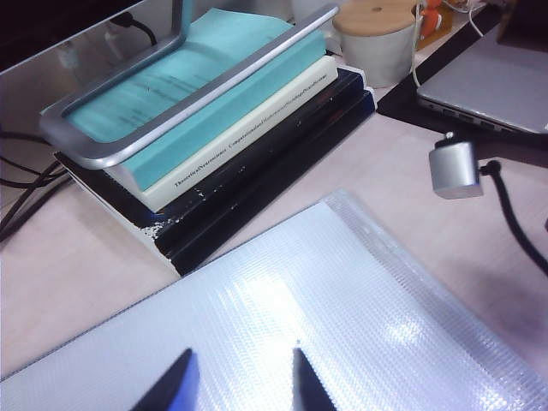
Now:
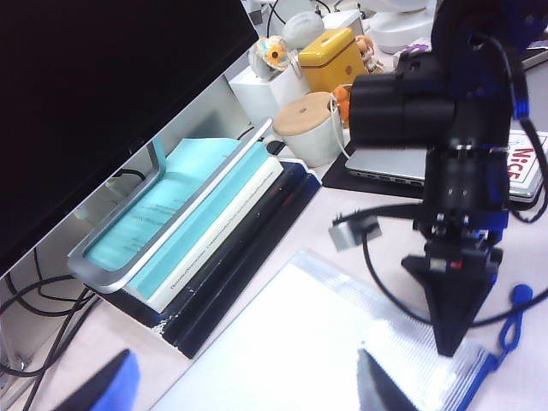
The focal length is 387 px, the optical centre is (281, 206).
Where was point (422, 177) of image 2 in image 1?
[520, 126]
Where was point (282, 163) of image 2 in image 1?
[337, 68]
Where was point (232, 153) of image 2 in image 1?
[281, 37]
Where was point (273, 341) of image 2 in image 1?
[296, 280]
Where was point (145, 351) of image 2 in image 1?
[122, 255]
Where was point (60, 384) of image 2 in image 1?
[3, 270]
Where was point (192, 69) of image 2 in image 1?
out of view
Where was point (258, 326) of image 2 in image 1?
[277, 258]
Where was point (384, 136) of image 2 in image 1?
moved
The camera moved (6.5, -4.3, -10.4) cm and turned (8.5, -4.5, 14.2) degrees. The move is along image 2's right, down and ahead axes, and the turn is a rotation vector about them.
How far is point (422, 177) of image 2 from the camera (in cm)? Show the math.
In image 1: (520, 126)
Lens distortion: small
Corrected for the turn = (520, 126) rotated by (-8.5, 4.5, -14.2) degrees = (535, 121)
Shift in x = 535 - 422 = 113 px
Pixels from centre = 535 - 281 = 254 px
Depth = (focal length * move right - pixels from centre * move ahead) / shift = (387 * 6.5 - 254 * (-10.4)) / 113 = (2515.5 - (-2641.6)) / 113 = 5157.1 / 113 = 45.6 cm
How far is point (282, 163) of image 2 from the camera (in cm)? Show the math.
In image 1: (337, 68)
Lens distortion: small
Corrected for the turn = (337, 68) rotated by (-8.5, 4.5, -14.2) degrees = (337, 116)
Shift in x = 337 - 282 = 55 px
Pixels from centre = 337 - 281 = 56 px
Depth = (focal length * move right - pixels from centre * move ahead) / shift = (387 * 6.5 - 56 * (-10.4)) / 55 = (2515.5 - (-582.4)) / 55 = 3097.9 / 55 = 56.3 cm
